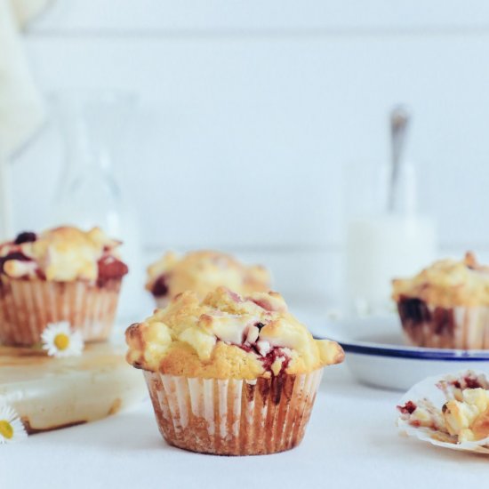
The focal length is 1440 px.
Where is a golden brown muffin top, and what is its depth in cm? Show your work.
Pixel: (227, 339)
Edges: (125, 335), (340, 348)
Size in the image = sqrt((340 - 125)^2 + (348 - 335)^2) = 215 px
True size ≈ 9.0 cm
Depth = focal length * true size / size in the image = 1440 * 9.0 / 215 = 60.3 cm
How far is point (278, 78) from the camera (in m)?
1.026
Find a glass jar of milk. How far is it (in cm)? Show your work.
Pixel: (384, 236)
Edges: (375, 313), (388, 165)
Size in the image = sqrt((388 - 375)^2 + (313 - 165)^2) = 149 px
True size ≈ 9.8 cm
Depth = focal length * true size / size in the image = 1440 * 9.8 / 149 = 94.7 cm
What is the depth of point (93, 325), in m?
0.741
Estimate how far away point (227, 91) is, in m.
1.027
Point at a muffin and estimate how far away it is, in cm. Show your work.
Pixel: (230, 371)
Edges: (129, 348), (316, 390)
Size in the image = sqrt((316 - 129)^2 + (390 - 348)^2) = 192 px
True size ≈ 7.9 cm
Depth = focal length * true size / size in the image = 1440 * 7.9 / 192 = 59.2 cm
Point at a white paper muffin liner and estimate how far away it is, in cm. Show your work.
Pixel: (233, 412)
Edges: (155, 412), (309, 412)
Size in the image = 309 - 155 = 154 px
True size ≈ 6.4 cm
Depth = focal length * true size / size in the image = 1440 * 6.4 / 154 = 59.8 cm
